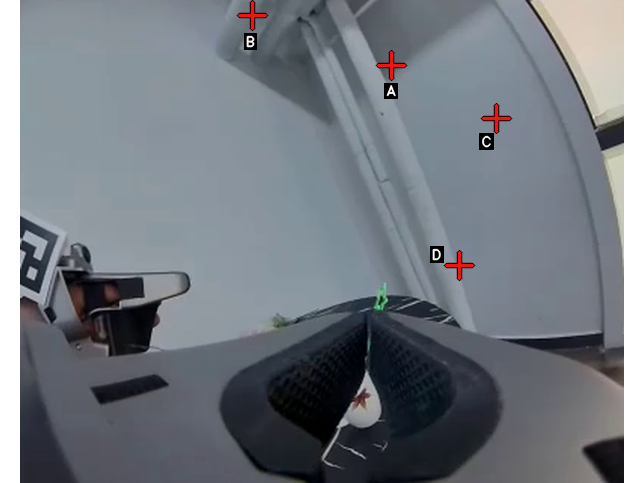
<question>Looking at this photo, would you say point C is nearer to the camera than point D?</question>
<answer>yes</answer>
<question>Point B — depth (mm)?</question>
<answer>742 mm</answer>
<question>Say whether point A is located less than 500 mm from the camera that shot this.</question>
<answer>no</answer>
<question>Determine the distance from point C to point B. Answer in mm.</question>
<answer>1180 mm</answer>
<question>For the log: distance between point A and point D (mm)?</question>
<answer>1058 mm</answer>
